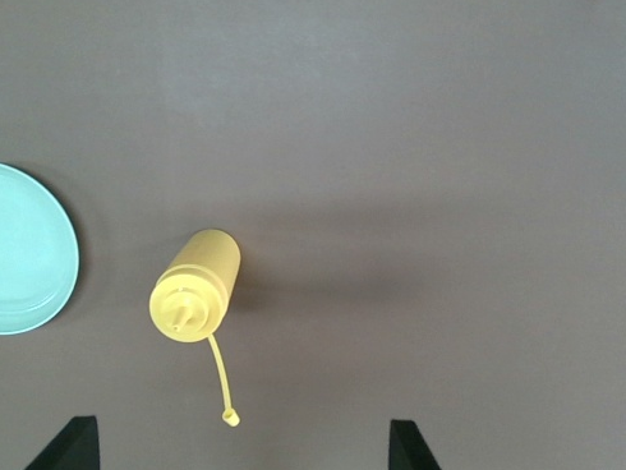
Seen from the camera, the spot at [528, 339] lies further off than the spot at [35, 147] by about 8.6 centimeters.
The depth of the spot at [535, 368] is 61.9 centimeters.
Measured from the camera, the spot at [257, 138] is 53.6 centimeters away.
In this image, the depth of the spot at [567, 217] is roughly 57.7 centimeters.
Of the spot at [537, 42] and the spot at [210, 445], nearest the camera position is the spot at [537, 42].
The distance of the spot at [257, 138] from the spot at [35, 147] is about 24.4 centimeters.
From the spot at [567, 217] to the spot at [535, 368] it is 19.0 centimeters.
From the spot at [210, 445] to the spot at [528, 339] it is 41.9 centimeters.
